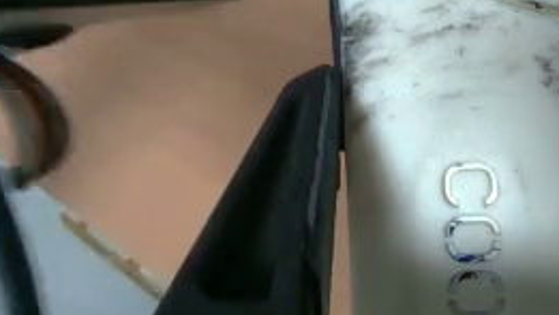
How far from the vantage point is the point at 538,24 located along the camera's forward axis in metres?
0.11

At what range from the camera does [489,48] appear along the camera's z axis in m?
0.11

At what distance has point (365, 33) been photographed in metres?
0.12

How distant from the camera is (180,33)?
27.70 inches

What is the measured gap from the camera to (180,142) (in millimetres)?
604

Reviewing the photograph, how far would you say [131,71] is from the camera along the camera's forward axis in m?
0.69

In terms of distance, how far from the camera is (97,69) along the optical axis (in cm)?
71.3

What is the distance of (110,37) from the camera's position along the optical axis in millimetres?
737

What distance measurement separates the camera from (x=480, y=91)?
11.2 centimetres
